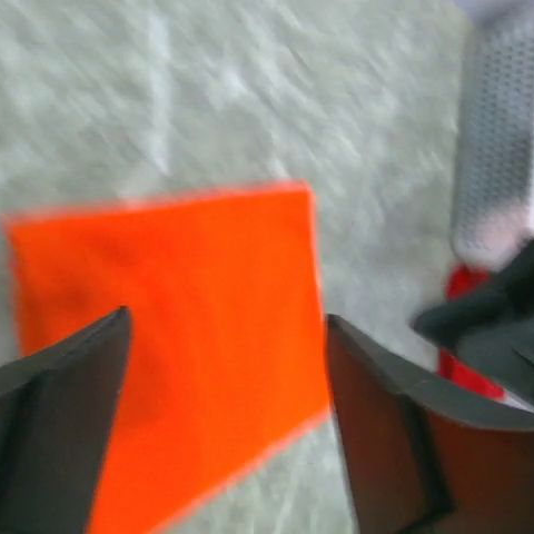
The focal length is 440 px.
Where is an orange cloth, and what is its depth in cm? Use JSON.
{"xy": [214, 273], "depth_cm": 30.4}
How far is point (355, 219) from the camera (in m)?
0.440
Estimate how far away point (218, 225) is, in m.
0.306
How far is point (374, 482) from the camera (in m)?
0.090
